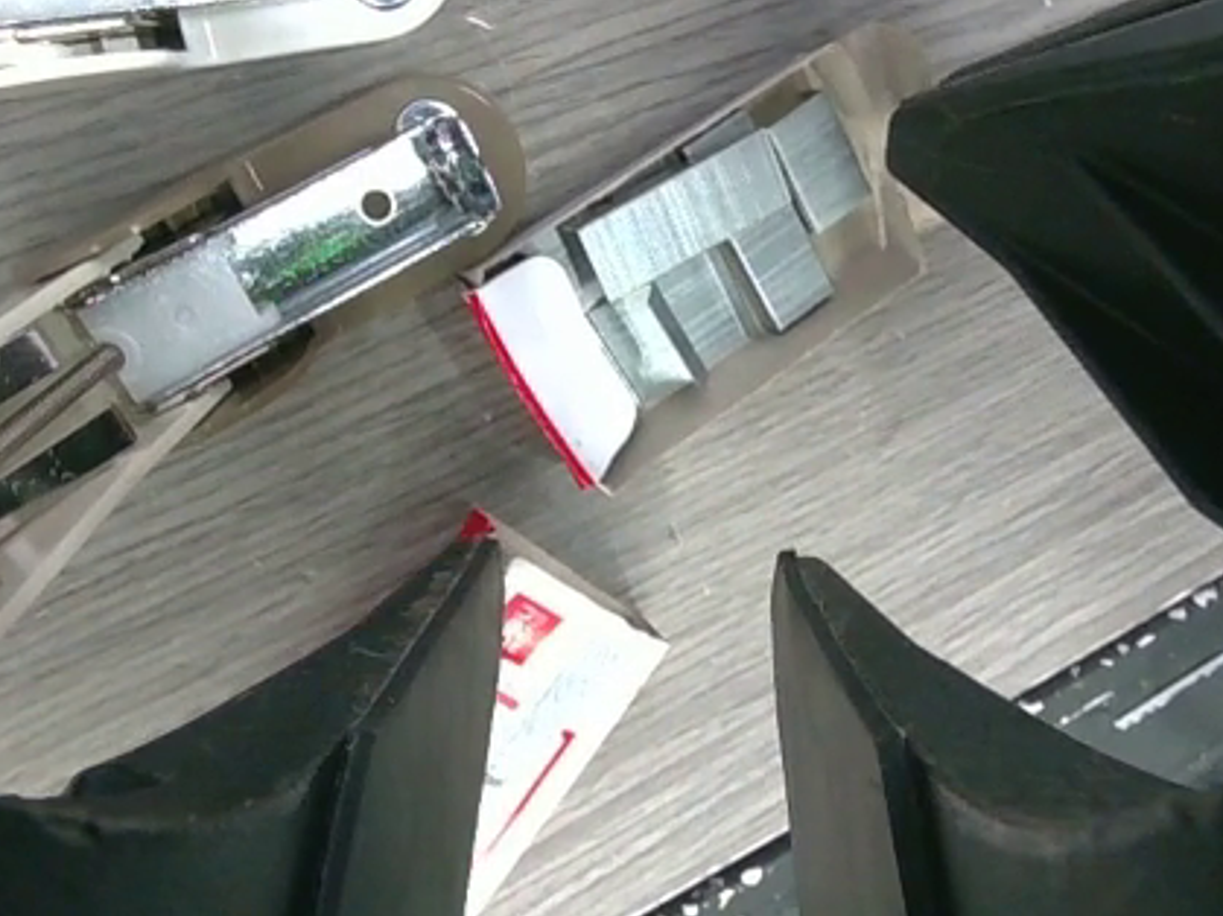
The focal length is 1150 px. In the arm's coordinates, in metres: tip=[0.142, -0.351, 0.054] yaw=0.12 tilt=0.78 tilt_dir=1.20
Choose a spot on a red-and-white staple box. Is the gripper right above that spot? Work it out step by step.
Red-and-white staple box: at (547, 672)
Going straight down, the gripper lands at: (527, 498)
Error right in the image ~ -0.003 m
Error up in the image ~ -0.024 m
Image right, in the arm's axes = (cos(yaw), sin(yaw)) = (cos(0.12), sin(0.12)) = (0.993, 0.120)
Image up, in the arm's axes = (-sin(yaw), cos(yaw)) = (-0.120, 0.993)
Move = error right * image right + error up * image up = -0.003 * (0.993, 0.120) + (-0.024) * (-0.120, 0.993) = (0.000, -0.024) m
New position = tip + move = (0.142, -0.351) + (0.000, -0.024) = (0.142, -0.375) m
Length of the move = sqrt(0.000**2 + (-0.024)**2) = 0.024 m
Lined up (within 0.02 m)? 0.024 >= 0.02, so no
